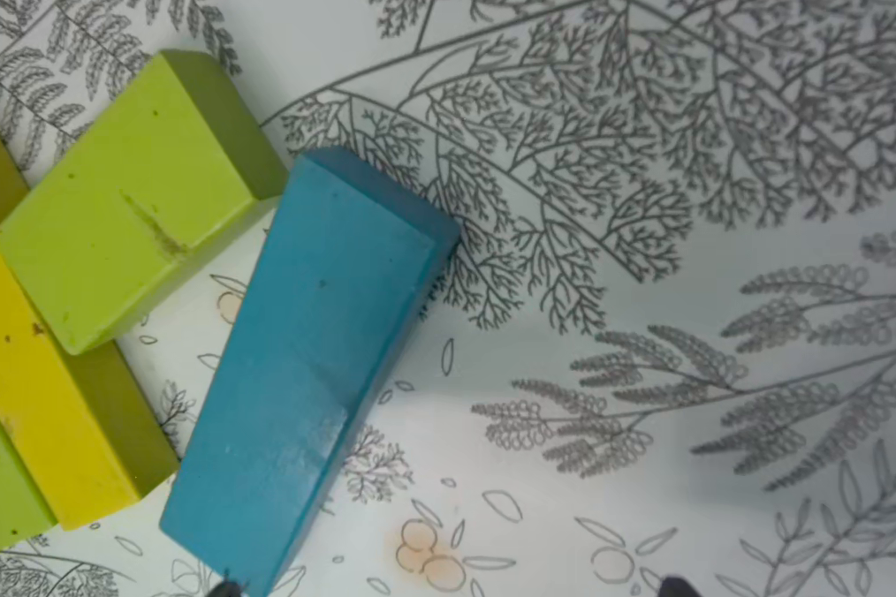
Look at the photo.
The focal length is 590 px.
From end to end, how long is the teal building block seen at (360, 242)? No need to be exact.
~9 cm

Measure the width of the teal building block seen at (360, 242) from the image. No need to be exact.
~3 cm

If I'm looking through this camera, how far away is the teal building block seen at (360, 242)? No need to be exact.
~10 cm

